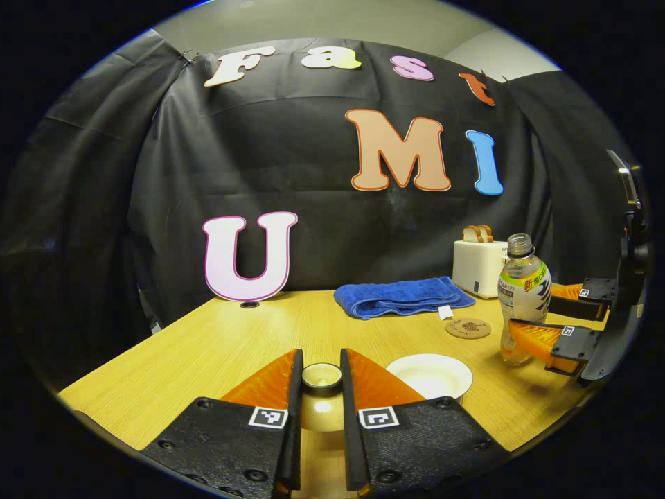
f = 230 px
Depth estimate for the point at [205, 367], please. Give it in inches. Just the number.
9.1
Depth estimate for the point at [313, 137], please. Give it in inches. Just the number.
25.7
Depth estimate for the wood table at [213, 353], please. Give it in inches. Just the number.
10.9
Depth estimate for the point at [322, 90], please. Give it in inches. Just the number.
24.3
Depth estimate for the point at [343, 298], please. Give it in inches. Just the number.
21.9
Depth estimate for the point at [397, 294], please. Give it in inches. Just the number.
21.2
